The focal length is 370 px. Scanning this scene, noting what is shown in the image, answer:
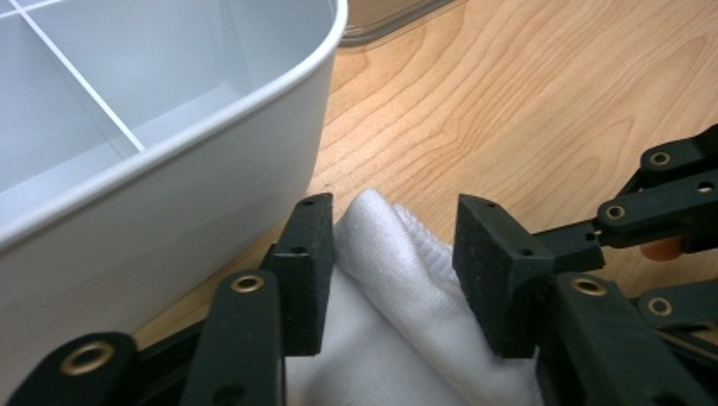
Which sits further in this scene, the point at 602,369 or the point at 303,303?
the point at 303,303

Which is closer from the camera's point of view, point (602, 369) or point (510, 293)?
point (602, 369)

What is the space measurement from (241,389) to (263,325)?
0.042 ft

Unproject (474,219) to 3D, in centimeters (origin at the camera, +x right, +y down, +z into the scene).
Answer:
(3.2, 0.4, 10.0)

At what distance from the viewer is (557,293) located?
0.238 ft

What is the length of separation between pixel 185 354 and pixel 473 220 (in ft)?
0.251

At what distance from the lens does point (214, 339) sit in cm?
6.2

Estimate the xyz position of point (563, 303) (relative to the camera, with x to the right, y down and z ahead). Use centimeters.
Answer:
(3.9, 1.9, 7.0)

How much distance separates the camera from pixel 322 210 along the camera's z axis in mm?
114

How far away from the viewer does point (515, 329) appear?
0.083 m

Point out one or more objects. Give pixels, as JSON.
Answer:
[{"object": "sock", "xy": [398, 279]}]

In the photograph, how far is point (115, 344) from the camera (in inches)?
2.52

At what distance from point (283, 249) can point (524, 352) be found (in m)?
0.061

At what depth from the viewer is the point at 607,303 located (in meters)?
0.068

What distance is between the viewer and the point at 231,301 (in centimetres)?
7.1

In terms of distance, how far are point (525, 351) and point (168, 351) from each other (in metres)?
0.077

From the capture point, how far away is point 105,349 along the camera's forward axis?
2.48 inches
